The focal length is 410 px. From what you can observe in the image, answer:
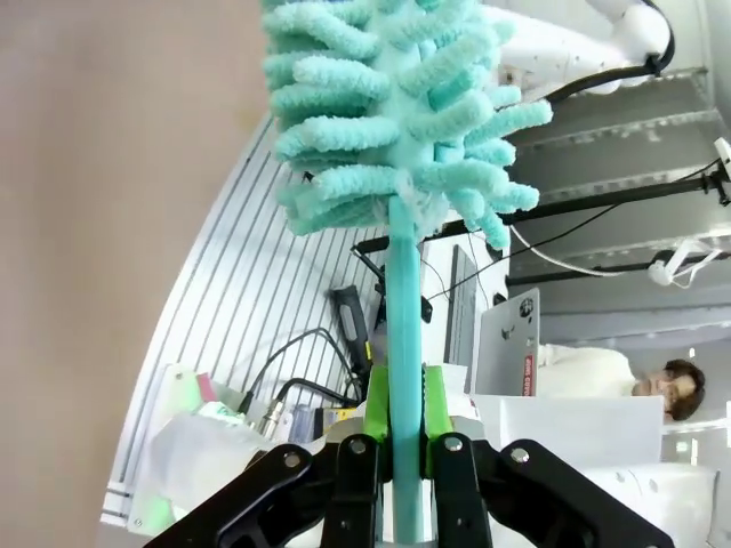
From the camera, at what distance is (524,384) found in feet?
2.988

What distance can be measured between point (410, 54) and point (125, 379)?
35.3 cm

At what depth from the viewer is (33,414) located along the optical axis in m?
0.244

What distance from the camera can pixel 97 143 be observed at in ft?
1.041

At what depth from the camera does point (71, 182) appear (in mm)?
295

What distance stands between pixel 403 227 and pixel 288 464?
6.9cm

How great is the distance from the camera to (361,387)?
79.7cm

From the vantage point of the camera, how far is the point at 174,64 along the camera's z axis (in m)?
0.392

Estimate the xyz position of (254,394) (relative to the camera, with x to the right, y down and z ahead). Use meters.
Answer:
(-0.173, 0.173, 0.601)

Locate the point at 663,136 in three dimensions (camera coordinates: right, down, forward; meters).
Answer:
(2.323, -1.135, 2.529)

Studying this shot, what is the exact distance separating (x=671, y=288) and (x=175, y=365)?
2.814 meters

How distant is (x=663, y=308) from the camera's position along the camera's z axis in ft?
7.173

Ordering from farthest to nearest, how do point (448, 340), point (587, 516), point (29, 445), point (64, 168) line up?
1. point (448, 340)
2. point (64, 168)
3. point (29, 445)
4. point (587, 516)

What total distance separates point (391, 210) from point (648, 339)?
2747 millimetres

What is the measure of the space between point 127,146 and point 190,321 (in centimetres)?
26.9

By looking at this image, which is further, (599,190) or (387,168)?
(599,190)

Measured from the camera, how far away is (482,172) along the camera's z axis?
0.320ft

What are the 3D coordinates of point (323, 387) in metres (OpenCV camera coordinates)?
(-0.076, 0.188, 0.711)

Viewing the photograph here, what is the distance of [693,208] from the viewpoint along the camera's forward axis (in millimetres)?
2217

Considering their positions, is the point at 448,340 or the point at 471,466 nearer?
the point at 471,466

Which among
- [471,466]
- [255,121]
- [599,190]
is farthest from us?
[599,190]

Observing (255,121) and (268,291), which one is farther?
(268,291)

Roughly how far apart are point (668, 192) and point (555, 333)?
94.40 inches
